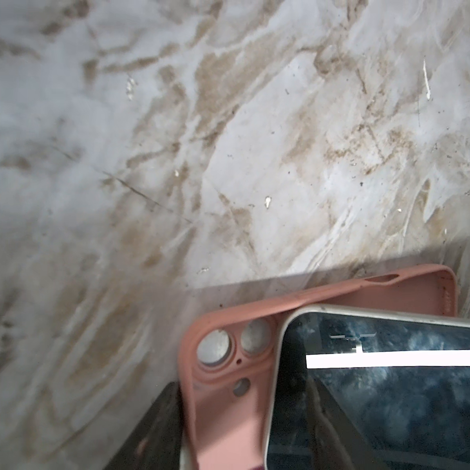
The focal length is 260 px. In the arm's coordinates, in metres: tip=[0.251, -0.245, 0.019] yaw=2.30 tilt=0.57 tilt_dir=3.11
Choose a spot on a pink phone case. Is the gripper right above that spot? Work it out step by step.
Pink phone case: pixel (224, 418)
Going straight down, the gripper lands at: (236, 389)
Offset right in the image ≈ -0.006 m
Offset up in the image ≈ -0.010 m
Image right, in the arm's axes = (cos(yaw), sin(yaw)) = (cos(2.30), sin(2.30)) = (-0.666, 0.746)
Image up, in the arm's axes = (-sin(yaw), cos(yaw)) = (-0.746, -0.666)
Move = offset right · image right + offset up · image up = -0.006 · (-0.666, 0.746) + (-0.010) · (-0.746, -0.666) = (0.011, 0.002) m
Target = tip + move = (0.251, -0.245) + (0.011, 0.002) = (0.262, -0.243) m
Distance to move = √(0.011² + 0.002²) = 0.011 m
Lined up (within 0.02 m)? 0.011 < 0.02, so yes
